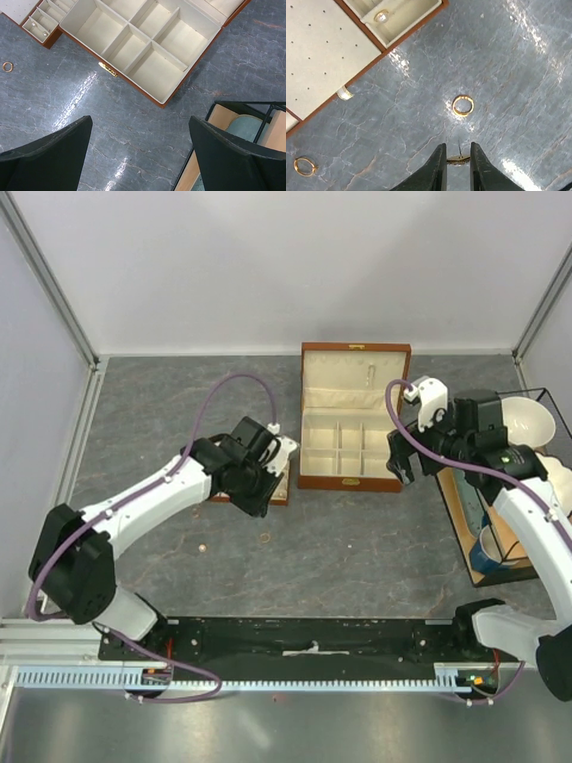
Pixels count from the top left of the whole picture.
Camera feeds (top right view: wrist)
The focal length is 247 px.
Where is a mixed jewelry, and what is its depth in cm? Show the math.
Pixel: (305, 166)
Endpoints: (296, 158), (312, 174)
Size in pixels = sqrt((312 - 296)^2 + (174 - 158)^2) = 23 px
Real size: about 2.2 cm
Depth = focal length * real size / size in pixels = 247 * 2.2 / 23 = 23.6 cm
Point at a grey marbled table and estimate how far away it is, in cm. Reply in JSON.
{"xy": [558, 58], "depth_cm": 22.6}
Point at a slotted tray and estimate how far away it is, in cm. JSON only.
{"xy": [307, 46], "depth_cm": 17.5}
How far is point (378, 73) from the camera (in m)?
0.213
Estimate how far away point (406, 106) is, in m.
0.229
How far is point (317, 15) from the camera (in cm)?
16.7
